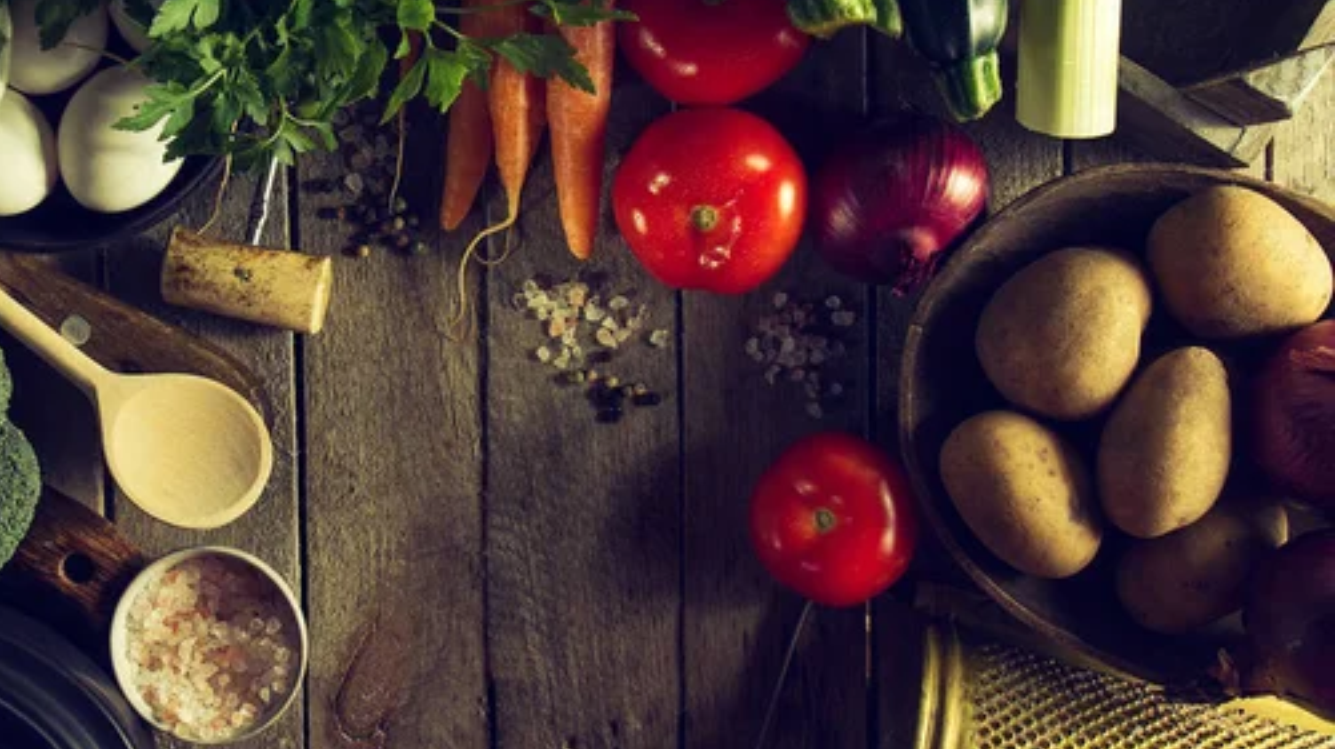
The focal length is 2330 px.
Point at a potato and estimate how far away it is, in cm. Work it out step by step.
Pixel: (1165, 446)
Opposite edges: (1136, 537), (1200, 350)
Size in pixels = sqrt((1200 - 1136)**2 + (537 - 350)**2) = 198 px
Actual size ~ 6.8 cm
Depth = focal length * actual size / size in pixels = 2330 * 6.8 / 198 = 80.0 cm
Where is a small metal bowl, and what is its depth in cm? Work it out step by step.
Pixel: (281, 609)
Opposite edges: (110, 630), (307, 646)
Size in pixels = sqrt((307 - 110)**2 + (646 - 630)**2) = 198 px
Actual size ~ 7.4 cm
Depth = focal length * actual size / size in pixels = 2330 * 7.4 / 198 = 87.1 cm
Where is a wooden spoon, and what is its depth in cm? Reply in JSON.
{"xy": [139, 414], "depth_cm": 86.3}
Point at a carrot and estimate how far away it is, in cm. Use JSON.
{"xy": [467, 123], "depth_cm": 87.8}
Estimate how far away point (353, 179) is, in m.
0.89
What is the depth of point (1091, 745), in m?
0.84
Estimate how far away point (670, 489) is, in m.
0.90
